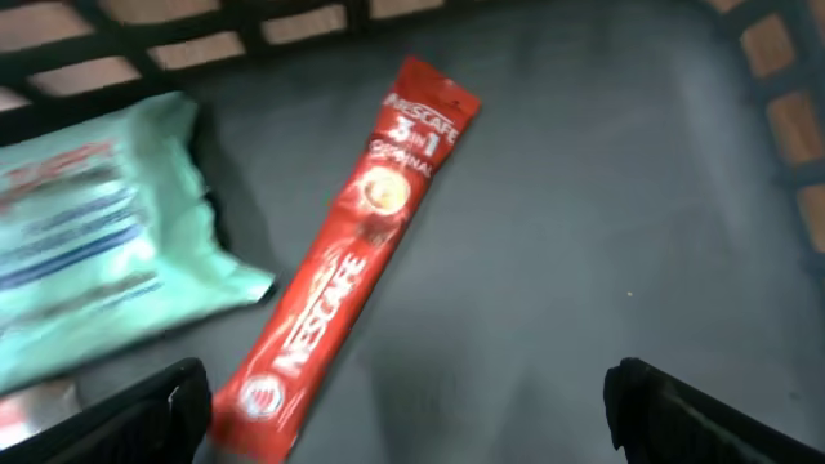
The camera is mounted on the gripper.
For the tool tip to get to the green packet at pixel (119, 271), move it ninety-three millimetres to the left, three millimetres up and forty-two millimetres forward.
